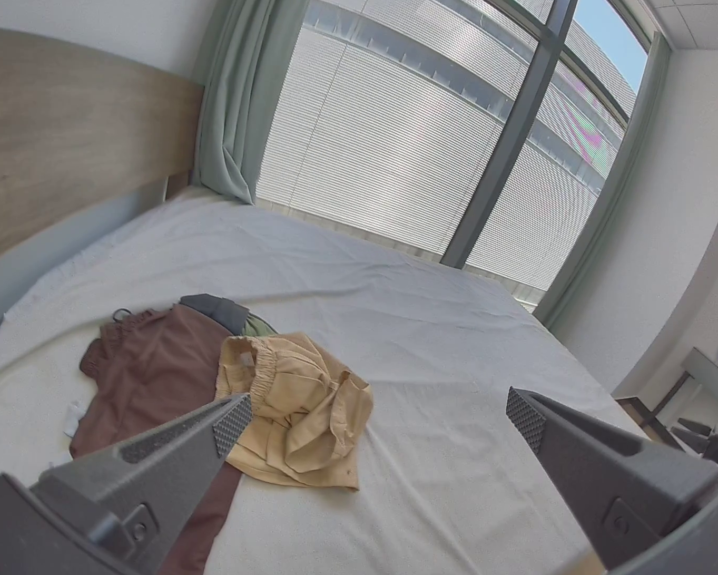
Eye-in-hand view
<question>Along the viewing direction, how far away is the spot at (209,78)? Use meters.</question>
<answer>0.870 m</answer>
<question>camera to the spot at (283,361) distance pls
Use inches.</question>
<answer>15.7 in</answer>
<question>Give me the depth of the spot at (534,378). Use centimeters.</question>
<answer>82.6 cm</answer>
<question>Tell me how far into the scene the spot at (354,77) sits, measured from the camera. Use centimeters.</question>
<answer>109.5 cm</answer>
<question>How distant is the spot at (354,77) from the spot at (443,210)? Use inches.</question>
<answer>35.8 in</answer>
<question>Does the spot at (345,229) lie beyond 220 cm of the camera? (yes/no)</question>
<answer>no</answer>
